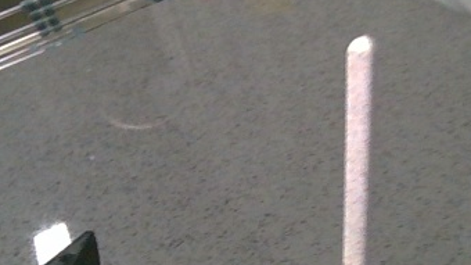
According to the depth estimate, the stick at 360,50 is 5.4 inches from the camera.
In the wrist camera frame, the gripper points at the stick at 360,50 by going up.
